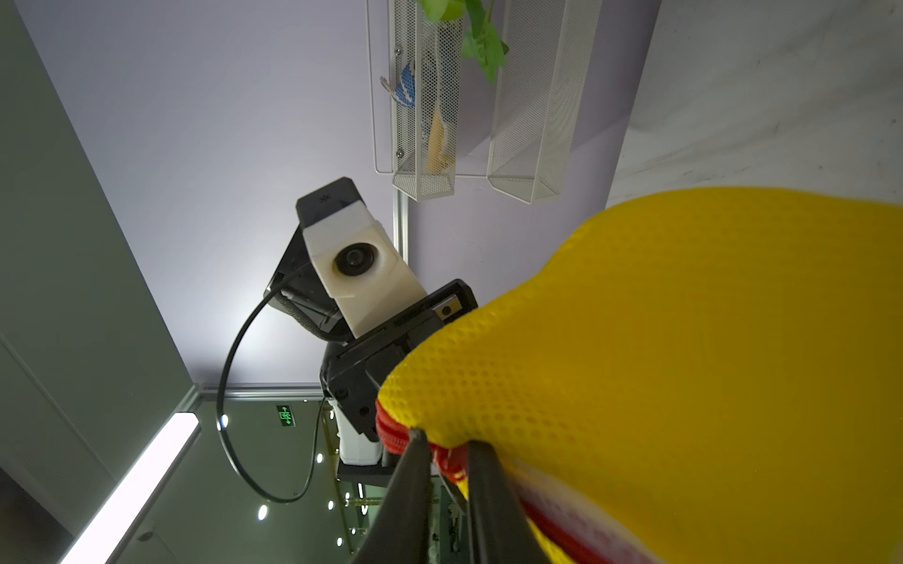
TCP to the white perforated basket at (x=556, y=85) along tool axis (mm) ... 396
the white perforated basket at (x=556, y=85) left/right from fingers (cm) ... 13.6 right
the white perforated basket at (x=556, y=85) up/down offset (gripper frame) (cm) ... 11.0 up
